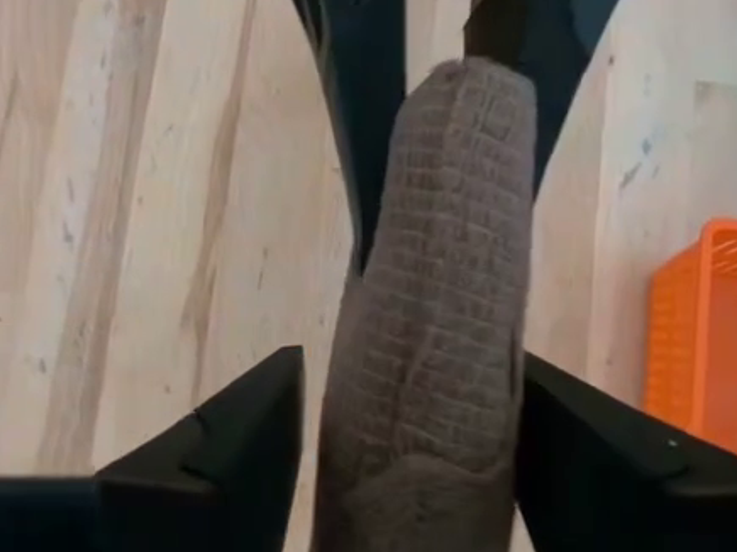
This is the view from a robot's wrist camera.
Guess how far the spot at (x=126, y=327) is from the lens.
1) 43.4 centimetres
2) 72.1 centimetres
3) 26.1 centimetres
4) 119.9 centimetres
3
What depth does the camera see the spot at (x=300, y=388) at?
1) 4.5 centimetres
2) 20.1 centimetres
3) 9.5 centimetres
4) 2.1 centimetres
3
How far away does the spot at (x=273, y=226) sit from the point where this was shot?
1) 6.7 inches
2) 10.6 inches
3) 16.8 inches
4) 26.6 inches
2
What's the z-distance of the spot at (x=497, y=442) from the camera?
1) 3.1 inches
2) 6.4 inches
1
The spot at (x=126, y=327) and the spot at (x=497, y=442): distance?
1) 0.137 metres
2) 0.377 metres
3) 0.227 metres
3
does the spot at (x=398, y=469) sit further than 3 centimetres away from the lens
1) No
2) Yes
2
